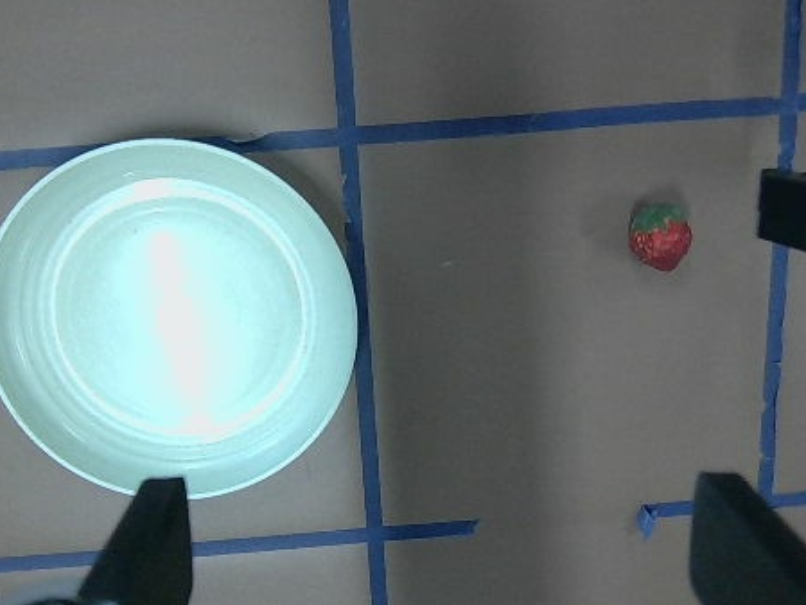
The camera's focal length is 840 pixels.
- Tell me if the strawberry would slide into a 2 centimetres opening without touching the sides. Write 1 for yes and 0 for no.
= 0
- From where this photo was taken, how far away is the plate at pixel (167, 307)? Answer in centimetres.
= 45.8
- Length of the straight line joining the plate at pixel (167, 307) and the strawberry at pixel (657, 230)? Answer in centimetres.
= 26.4
